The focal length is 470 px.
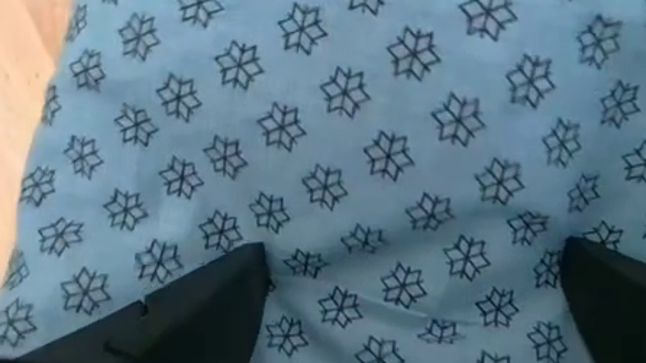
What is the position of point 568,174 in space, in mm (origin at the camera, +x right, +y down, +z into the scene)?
(53, -2, 96)

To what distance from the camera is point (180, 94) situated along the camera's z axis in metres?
0.107

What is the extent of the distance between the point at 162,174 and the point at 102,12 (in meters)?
0.039

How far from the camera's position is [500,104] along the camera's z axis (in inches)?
3.84

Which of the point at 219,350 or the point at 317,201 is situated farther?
the point at 317,201

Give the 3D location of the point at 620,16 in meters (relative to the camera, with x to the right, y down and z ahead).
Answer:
(0.062, -0.035, 0.091)

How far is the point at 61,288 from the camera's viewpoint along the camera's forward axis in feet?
0.365

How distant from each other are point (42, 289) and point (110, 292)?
17 mm

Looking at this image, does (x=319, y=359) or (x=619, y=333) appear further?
(x=319, y=359)

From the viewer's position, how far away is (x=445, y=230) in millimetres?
100

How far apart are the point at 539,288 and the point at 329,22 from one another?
0.075 meters

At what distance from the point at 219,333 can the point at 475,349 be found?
0.056 m

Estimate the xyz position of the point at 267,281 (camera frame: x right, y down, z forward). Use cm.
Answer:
(-1.2, 2.2, 10.7)

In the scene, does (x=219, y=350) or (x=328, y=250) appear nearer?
(x=219, y=350)

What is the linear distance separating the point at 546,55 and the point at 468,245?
4.4 centimetres

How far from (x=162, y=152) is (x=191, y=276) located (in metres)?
0.035

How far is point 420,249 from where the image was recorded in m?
0.102

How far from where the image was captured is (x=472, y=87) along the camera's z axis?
0.099 meters

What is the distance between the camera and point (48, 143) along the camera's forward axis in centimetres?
11.4

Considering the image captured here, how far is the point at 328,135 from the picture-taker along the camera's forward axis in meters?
0.103

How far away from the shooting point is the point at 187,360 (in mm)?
72
